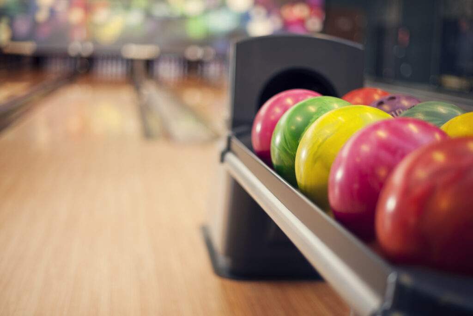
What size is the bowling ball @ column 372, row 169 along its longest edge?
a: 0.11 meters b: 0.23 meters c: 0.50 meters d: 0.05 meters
b: 0.23 meters

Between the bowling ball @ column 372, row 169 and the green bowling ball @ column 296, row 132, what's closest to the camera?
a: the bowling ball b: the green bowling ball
a: the bowling ball

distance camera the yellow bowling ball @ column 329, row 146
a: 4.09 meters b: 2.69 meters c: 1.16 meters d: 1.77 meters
d: 1.77 meters

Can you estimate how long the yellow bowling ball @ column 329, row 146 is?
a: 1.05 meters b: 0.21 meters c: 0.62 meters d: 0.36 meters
b: 0.21 meters

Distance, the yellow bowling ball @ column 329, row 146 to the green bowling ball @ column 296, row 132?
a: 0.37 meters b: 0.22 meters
b: 0.22 meters

